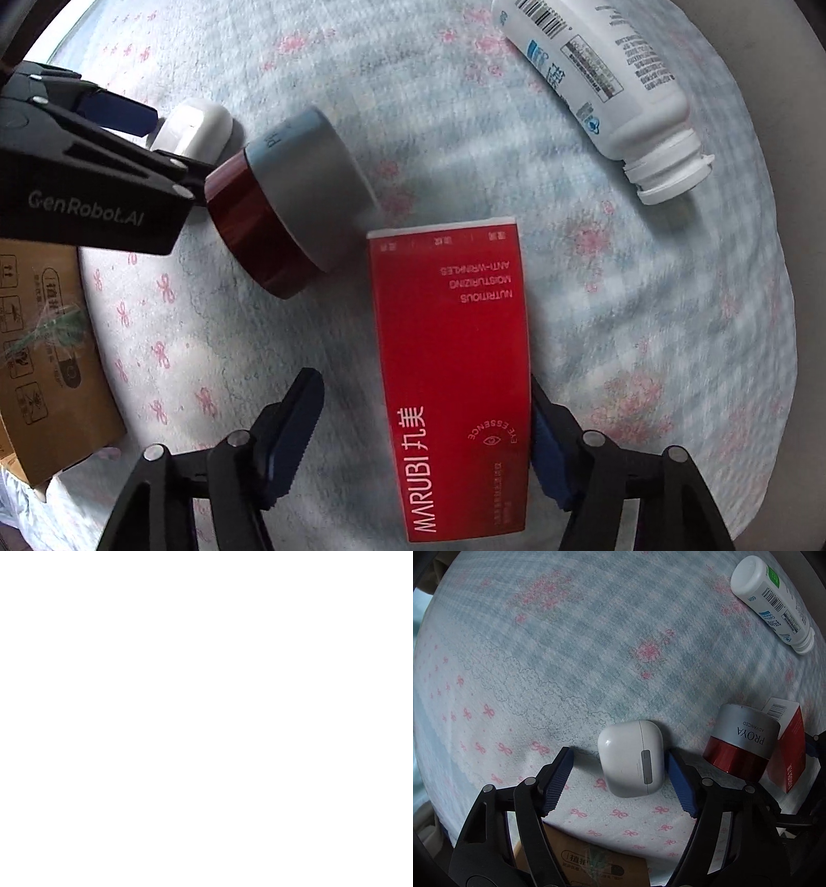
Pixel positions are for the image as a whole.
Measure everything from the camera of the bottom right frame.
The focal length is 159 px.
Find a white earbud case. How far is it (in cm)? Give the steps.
Pixel: (631, 757)
Edge pixels: (600, 763), (663, 755)
Size in pixels = sqrt((663 - 600)**2 + (763 - 755)**2) = 64 px
Real size ~ 4.2 cm
Depth = focal length * real size / size in pixels = 159 * 4.2 / 64 = 10.4 cm
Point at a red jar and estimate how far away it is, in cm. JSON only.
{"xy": [741, 742], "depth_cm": 7.2}
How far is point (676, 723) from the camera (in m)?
0.11
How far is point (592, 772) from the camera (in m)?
0.12
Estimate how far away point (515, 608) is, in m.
0.09
